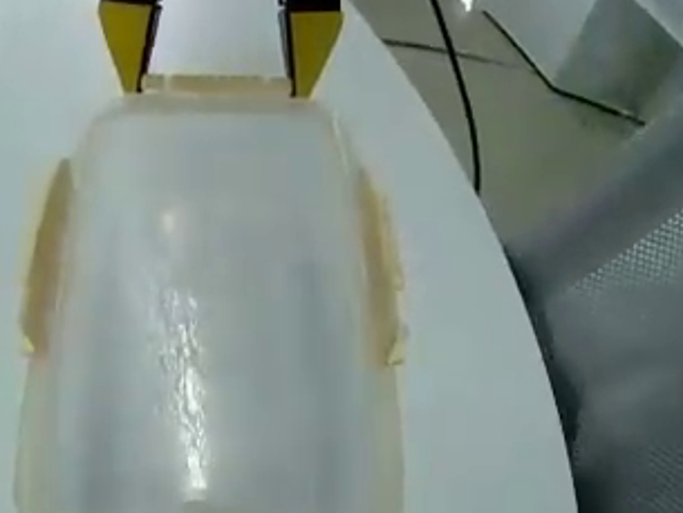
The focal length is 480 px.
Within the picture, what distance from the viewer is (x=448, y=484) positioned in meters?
0.200

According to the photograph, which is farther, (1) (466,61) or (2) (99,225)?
(1) (466,61)

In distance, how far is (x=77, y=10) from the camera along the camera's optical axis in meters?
0.362

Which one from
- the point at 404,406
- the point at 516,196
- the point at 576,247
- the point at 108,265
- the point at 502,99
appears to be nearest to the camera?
the point at 108,265

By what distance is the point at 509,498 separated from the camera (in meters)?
0.205

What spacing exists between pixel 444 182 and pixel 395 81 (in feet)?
0.364

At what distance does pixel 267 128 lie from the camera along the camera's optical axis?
6.72 inches

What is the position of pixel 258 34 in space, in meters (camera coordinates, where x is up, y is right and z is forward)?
(0.191, -0.057, 0.371)

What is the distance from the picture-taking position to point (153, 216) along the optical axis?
142mm

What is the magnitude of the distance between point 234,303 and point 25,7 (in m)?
0.447

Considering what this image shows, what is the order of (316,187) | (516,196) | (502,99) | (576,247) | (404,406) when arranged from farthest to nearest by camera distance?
(502,99) → (516,196) → (576,247) → (404,406) → (316,187)

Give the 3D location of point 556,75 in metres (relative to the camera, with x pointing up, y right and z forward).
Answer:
(1.025, 1.236, 2.302)

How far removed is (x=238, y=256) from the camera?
0.473 feet

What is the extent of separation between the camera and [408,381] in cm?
22.4

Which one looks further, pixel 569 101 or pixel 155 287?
pixel 569 101

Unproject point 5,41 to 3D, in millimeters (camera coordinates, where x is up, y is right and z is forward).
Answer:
(215, -276, 319)

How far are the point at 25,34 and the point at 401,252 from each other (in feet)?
1.215

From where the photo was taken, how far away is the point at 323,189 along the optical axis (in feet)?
0.539

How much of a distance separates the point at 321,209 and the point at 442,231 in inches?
5.60

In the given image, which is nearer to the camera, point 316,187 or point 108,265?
point 108,265

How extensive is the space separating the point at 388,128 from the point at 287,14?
0.175 meters

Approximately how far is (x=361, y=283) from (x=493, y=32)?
296.2 cm

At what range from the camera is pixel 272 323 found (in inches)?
5.41
